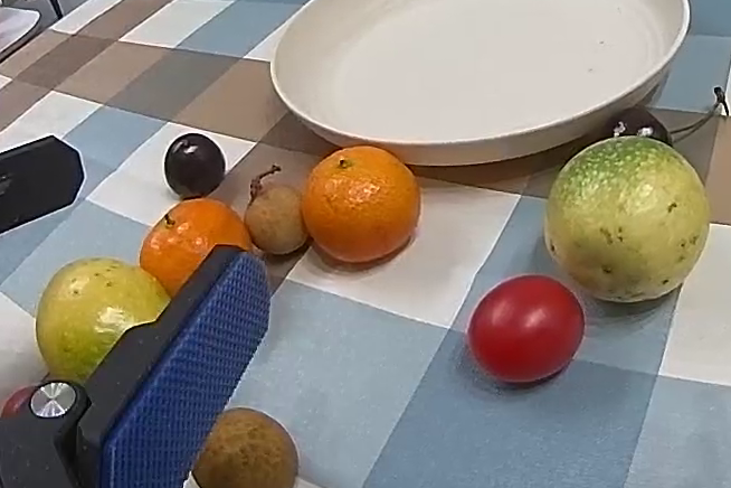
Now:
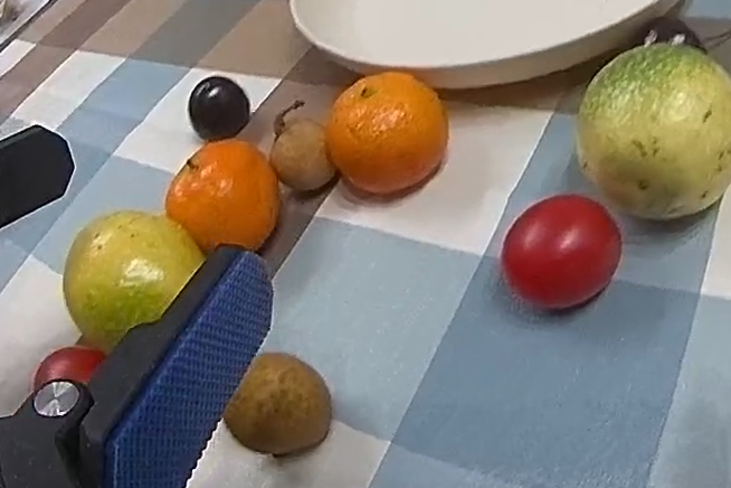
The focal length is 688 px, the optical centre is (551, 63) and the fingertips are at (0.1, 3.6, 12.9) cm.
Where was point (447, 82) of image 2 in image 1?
[421, 159]
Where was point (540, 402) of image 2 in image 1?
[501, 470]
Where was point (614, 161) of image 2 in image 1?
[580, 246]
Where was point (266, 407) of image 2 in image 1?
[235, 461]
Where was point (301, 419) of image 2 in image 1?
[268, 473]
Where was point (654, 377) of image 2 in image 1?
[612, 452]
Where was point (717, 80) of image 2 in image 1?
[683, 172]
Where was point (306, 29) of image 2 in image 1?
[284, 95]
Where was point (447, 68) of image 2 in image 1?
[422, 146]
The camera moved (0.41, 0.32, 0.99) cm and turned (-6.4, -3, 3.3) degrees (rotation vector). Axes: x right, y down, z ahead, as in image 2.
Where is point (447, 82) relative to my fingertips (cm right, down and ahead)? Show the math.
Match in image 1: (421, 159)
Lens distortion: too large to triangulate
Estimated depth ~ 27.0 cm
Right of the camera = (x - centre x) * depth / focal length = (447 - 551) * 27.0 / 688 = -4.1 cm
Down from the camera = (y - centre y) * depth / focal length = (82 - 63) * 27.0 / 688 = 0.7 cm
Offset = (right, down, depth) - fingertips = (-4.1, 0.7, 27.0) - (0.1, 3.6, 12.9) = (-4.2, -2.9, 14.1) cm
Is that point where the fingertips would close? no
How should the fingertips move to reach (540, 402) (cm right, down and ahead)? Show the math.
Match in image 1: (501, 470)
Lens distortion: too large to triangulate
Estimated depth ~ 17.8 cm
Right of the camera ~ -0.3 cm
Down from the camera ~ 9.6 cm
Offset = (right, down, depth) - fingertips = (-0.3, 9.6, 17.8) - (0.1, 3.6, 12.9) = (-0.4, 6.0, 4.9) cm
Is that point where the fingertips would close? no
